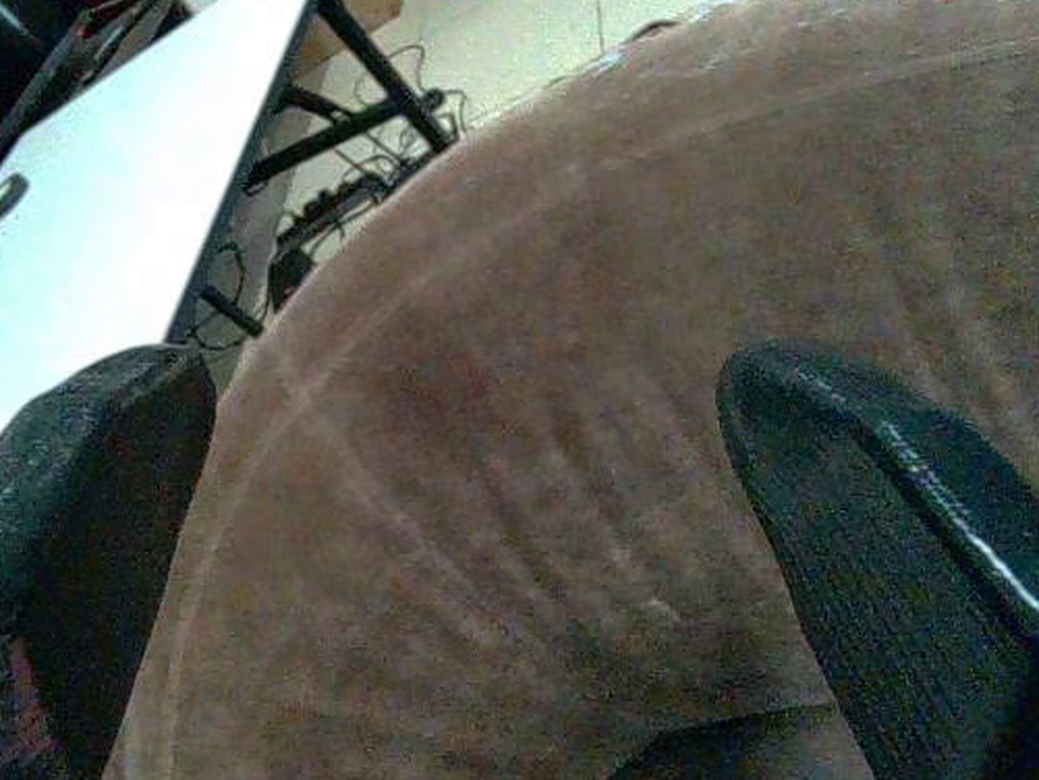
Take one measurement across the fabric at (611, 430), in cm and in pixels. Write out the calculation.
True span: about 37.9 cm
Opposite edges: (494, 121), (721, 720)
Apparent span = sqrt((721 - 494)^2 + (720 - 121)^2) = 641 px
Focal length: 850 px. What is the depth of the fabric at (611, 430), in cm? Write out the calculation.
Depth = focal length * true span / apparent span = 850 * 37.9 / 641 = 50.3 cm
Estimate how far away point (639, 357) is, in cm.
40.8
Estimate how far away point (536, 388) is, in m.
0.43
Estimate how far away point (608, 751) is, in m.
0.51
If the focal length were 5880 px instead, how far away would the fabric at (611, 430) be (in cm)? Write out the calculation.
Depth = focal length * true span / apparent span = 5880 * 37.9 / 641 = 347.7 cm
